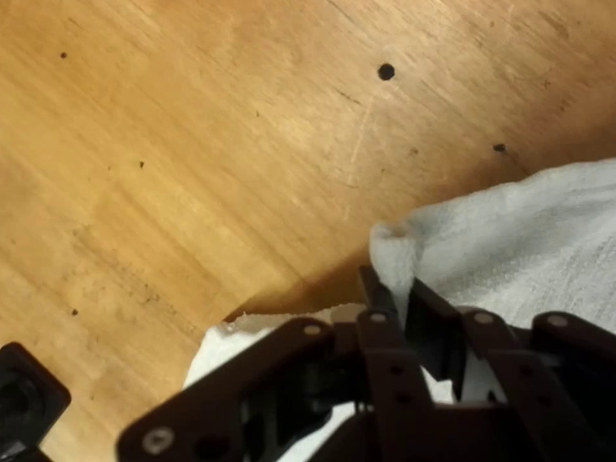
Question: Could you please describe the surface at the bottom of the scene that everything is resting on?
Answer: It is a light brown wooden surface with visible grain and a few dark spots.

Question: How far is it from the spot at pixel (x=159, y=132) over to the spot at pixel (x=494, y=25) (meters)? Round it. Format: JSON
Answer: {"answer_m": 0.22}

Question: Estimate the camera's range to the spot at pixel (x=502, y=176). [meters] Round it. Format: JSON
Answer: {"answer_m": 0.27}

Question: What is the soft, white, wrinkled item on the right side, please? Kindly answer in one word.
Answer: Cloth

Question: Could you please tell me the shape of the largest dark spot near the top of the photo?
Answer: The dark spot is roughly round.

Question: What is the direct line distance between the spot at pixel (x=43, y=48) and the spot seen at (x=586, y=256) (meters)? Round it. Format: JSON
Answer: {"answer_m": 0.37}

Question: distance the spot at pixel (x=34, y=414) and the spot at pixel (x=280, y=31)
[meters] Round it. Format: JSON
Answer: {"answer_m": 0.37}

